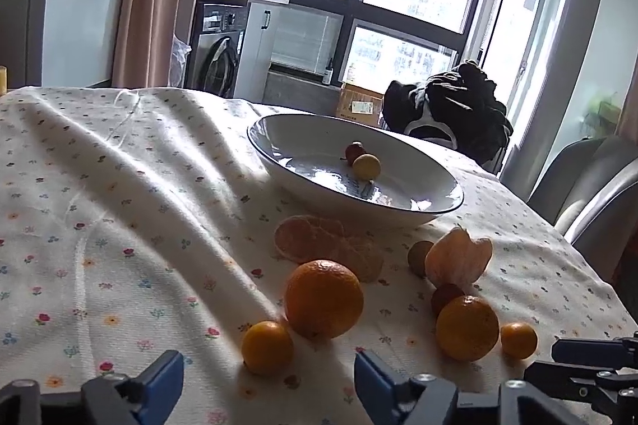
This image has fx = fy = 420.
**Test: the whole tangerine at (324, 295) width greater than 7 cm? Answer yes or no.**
No.

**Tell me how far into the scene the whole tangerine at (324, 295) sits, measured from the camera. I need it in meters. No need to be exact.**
0.20 m.

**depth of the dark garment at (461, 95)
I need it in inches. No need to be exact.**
46 in.

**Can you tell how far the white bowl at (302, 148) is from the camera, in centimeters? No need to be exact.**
42 cm.

